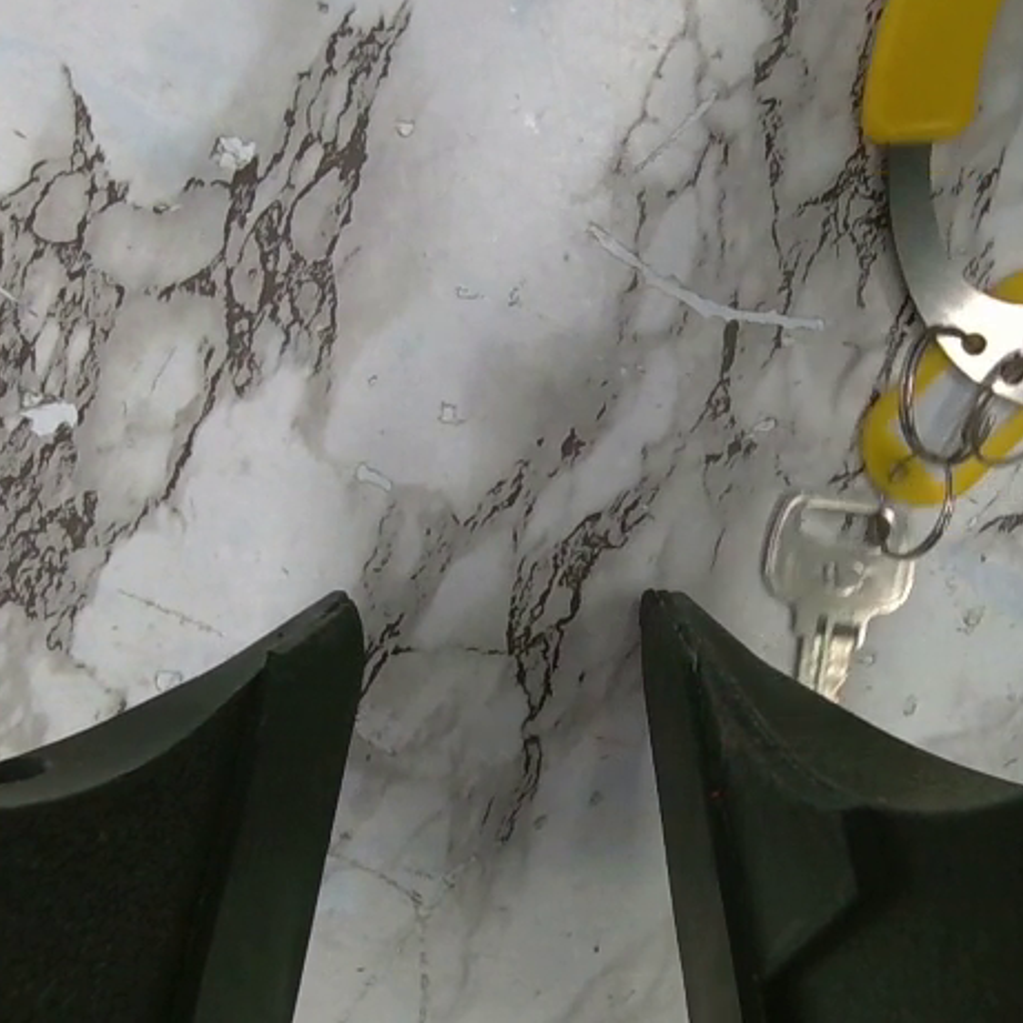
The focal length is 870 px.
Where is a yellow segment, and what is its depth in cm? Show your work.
Location: (946, 1)
Endpoints: (877, 30), (981, 60)
Size in pixels = sqrt((981 - 877)^2 + (60 - 30)^2) = 108 px
Physical size ≈ 1.7 cm
Distance = focal length * physical size / size in pixels = 870 * 1.7 / 108 = 13.7 cm
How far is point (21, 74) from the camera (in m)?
0.144
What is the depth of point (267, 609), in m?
0.152
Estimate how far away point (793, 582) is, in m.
0.152
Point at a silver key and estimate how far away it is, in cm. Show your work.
Location: (837, 580)
Endpoints: (771, 590), (899, 607)
Size in pixels = sqrt((899 - 771)^2 + (607 - 590)^2) = 129 px
Physical size ≈ 2.3 cm
Distance = focal length * physical size / size in pixels = 870 * 2.3 / 129 = 15.5 cm
